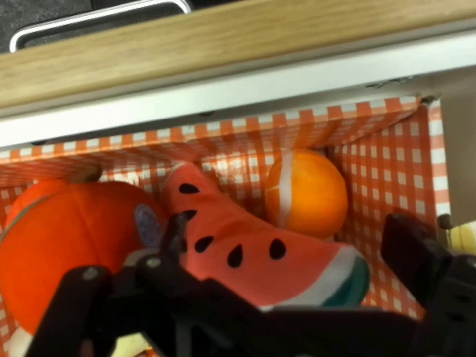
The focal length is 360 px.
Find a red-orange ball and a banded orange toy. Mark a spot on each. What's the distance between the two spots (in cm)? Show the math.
Red-orange ball: pixel (68, 233), depth ≈ 15.0 cm
Banded orange toy: pixel (313, 193), depth ≈ 20.0 cm
Offset across the image ≈ 11.5 cm
Depth offset = 20.0 − 15.0 = 5.0 cm
Distance = √(offset across the image² + depth offset²) = √(11.5² + 5.0²) = 12.5 cm
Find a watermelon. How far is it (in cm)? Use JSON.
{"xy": [257, 258], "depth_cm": 16.0}
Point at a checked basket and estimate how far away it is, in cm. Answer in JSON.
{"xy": [390, 168], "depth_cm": 17.2}
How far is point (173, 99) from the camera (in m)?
0.149
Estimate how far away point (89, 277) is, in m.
0.106
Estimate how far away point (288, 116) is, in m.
0.144
